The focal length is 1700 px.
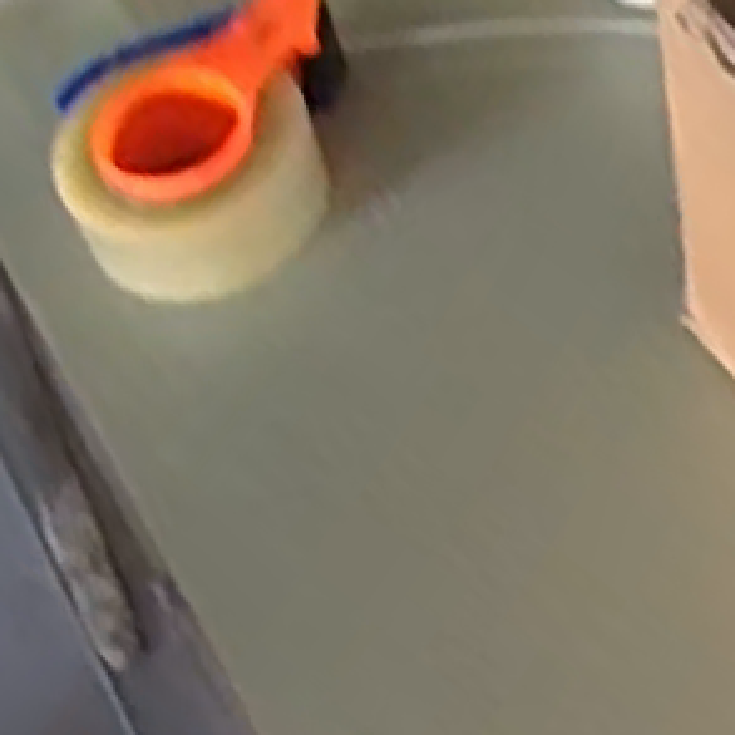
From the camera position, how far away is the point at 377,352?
0.820 meters

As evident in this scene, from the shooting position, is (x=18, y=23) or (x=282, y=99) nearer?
(x=282, y=99)

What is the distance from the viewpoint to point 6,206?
93.0cm

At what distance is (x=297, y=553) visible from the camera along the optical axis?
797 millimetres

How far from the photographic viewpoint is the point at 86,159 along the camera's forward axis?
0.810 m

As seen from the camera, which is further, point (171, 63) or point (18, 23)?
point (18, 23)

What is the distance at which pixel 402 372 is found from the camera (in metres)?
0.819

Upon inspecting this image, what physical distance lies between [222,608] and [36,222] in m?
0.242

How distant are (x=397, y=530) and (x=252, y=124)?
20.4cm

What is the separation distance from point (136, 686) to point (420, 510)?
0.148 meters

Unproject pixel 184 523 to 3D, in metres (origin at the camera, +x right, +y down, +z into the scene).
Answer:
(-0.082, 0.070, 0.793)

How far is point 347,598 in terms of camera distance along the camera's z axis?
796 millimetres

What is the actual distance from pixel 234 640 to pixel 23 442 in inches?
6.94

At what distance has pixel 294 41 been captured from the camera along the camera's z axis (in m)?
0.841

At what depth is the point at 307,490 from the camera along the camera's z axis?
0.804m

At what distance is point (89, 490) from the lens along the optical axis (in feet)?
2.671

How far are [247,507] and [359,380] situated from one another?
0.080 meters

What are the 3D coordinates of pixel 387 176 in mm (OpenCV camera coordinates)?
(10, -95, 850)

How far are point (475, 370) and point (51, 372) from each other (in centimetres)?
20.1

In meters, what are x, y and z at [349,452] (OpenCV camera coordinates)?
(-0.008, 0.040, 0.809)
